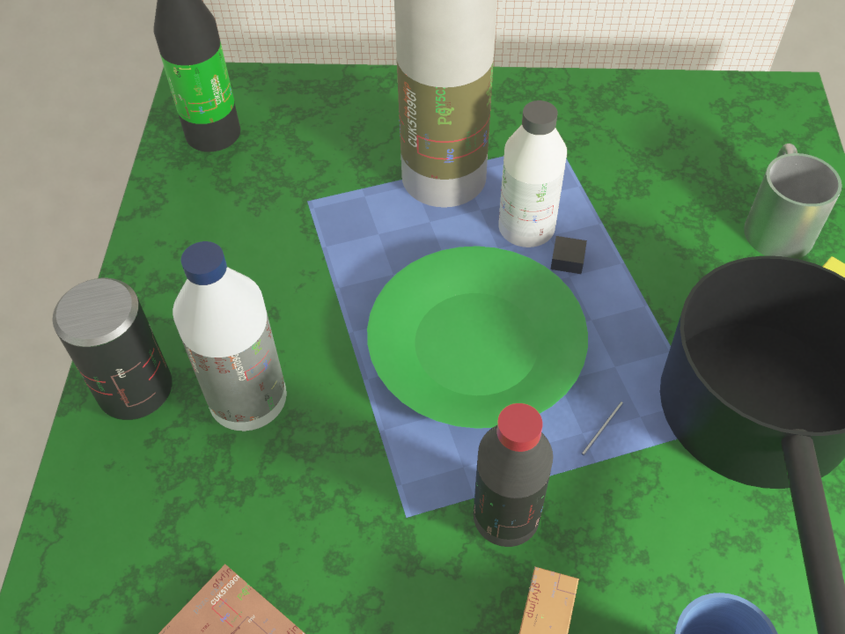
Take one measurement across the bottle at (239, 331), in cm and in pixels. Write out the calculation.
Actual span ≈ 6.6 cm
Edges: (185, 346), (270, 324)
Apparent span = √((270 − 185)² + (346 − 324)²) = 88 px
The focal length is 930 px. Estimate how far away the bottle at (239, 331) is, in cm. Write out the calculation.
Distance = focal length × actual span / apparent span = 930 × 6.6 / 88 = 69.8 cm
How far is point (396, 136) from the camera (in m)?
1.000
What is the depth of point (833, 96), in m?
2.163
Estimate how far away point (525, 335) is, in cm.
84.0
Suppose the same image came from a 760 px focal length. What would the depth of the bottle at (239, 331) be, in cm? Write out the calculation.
Distance = focal length × actual span / apparent span = 760 × 6.6 / 88 = 57.0 cm
